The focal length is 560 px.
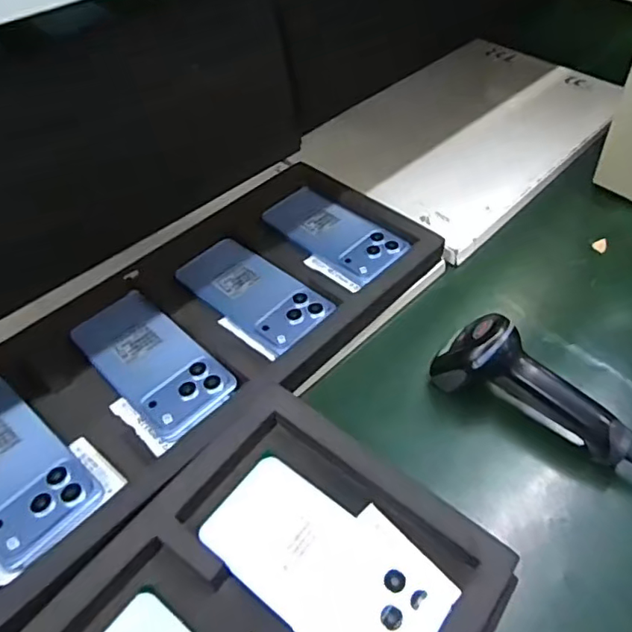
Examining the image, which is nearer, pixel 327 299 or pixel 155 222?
pixel 327 299

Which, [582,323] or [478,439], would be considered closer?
[478,439]

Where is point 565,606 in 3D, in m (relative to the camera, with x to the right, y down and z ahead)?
(0.177, 0.204, 0.394)

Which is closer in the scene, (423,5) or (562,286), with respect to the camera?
(562,286)

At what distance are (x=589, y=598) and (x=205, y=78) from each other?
2.400ft

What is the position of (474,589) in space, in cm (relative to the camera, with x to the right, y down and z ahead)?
(10.2, 17.3, 35.8)

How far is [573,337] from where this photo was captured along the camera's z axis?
0.588 meters

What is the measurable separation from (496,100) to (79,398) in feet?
2.294

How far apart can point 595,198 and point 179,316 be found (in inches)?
19.35

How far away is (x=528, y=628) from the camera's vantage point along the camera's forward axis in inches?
15.29

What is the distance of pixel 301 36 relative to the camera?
66.7cm

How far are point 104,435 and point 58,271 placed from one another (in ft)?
1.015

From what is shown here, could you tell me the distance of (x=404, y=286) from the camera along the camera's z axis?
535mm

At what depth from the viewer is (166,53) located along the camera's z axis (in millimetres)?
737

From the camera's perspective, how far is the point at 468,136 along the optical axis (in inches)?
27.19

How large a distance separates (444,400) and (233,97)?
0.529 metres

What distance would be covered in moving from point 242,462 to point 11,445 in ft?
0.598

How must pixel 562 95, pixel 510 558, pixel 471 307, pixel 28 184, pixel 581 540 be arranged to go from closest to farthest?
pixel 510 558 → pixel 581 540 → pixel 471 307 → pixel 28 184 → pixel 562 95

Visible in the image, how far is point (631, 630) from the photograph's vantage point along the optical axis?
0.381 m

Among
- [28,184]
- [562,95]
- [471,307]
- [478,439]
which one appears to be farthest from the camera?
[562,95]

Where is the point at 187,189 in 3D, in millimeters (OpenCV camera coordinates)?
(-176, -178, 791)

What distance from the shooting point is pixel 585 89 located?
0.757 metres

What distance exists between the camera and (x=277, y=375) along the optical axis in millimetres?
454
